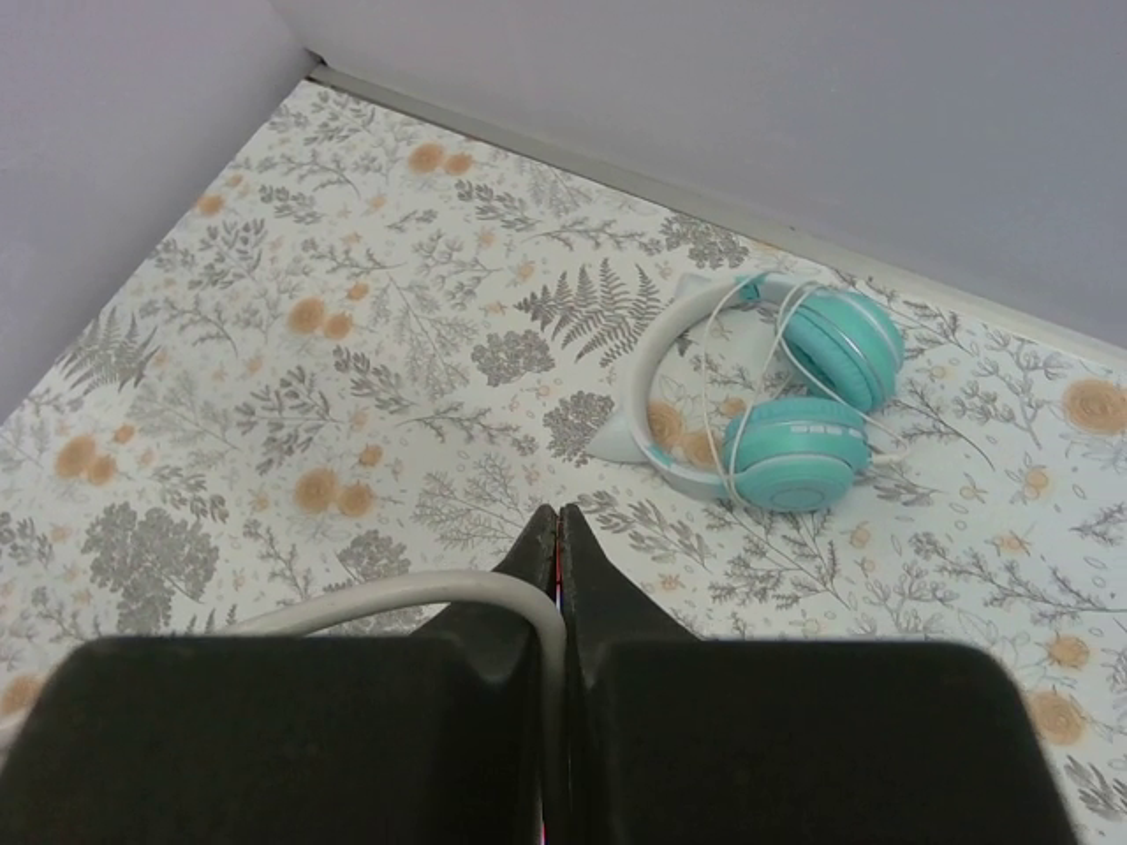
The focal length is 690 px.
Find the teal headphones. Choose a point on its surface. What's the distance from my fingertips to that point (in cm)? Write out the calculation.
Where the fingertips would meet: pixel (557, 519), depth ≈ 14.9 cm
Teal headphones: pixel (793, 456), depth ≈ 41.4 cm
Forward = object depth - fingertip depth = 41.4 - 14.9 = 26.5 cm
Right of the fingertips ≈ 13.9 cm
Down from the fingertips ≈ -0.3 cm
Total distance = sqrt(forward^2 + right^2 + down^2) = sqrt(26.5^2 + 13.9^2 + (-0.3)^2) = 29.9 cm
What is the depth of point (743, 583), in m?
0.466
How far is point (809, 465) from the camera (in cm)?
41.3
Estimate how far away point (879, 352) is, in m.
0.429
